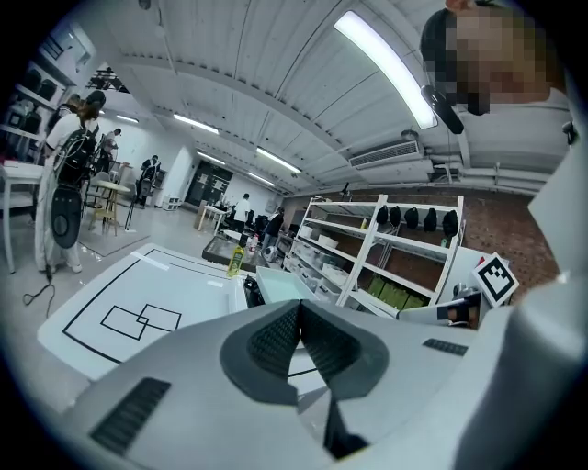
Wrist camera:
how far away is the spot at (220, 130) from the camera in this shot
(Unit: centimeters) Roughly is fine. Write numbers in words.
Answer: Three hundred six centimetres
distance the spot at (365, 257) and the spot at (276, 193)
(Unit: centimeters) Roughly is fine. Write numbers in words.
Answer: Four hundred fifty centimetres
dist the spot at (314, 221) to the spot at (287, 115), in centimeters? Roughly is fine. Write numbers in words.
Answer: Two hundred thirteen centimetres
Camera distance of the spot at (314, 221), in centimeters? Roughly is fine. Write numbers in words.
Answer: Three hundred six centimetres
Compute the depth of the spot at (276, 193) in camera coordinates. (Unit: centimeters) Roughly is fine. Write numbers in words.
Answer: Five hundred forty-three centimetres
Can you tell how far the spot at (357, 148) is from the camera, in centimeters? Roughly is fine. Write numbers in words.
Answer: Two hundred twenty-five centimetres
